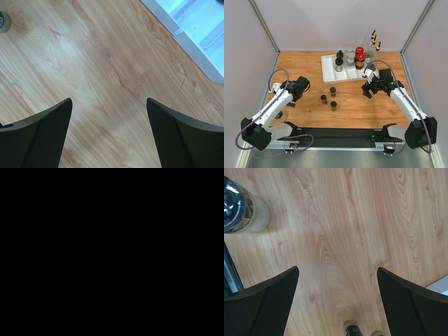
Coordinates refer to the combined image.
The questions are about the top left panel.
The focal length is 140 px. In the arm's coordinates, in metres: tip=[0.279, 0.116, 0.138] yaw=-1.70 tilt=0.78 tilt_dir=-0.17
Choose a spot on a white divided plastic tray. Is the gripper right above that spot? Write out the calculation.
White divided plastic tray: at (206, 21)
Going straight down, the gripper lands at: (107, 88)
Gap right in the image ≈ 0.189 m
Gap up in the image ≈ 0.130 m
Image right, in the arm's axes = (cos(yaw), sin(yaw)) = (cos(-1.70), sin(-1.70)) = (-0.129, -0.992)
Image up, in the arm's axes = (-sin(yaw), cos(yaw)) = (0.992, -0.129)
Move = gap right · image right + gap up · image up = 0.189 · (-0.129, -0.992) + 0.130 · (0.992, -0.129) = (0.105, -0.204) m
Target = tip + move = (0.279, 0.116) + (0.105, -0.204) = (0.384, -0.088) m
Distance to move = √(0.105² + (-0.204)²) = 0.229 m
Lined up (within 0.02 m)? 0.229 ≥ 0.02, so no
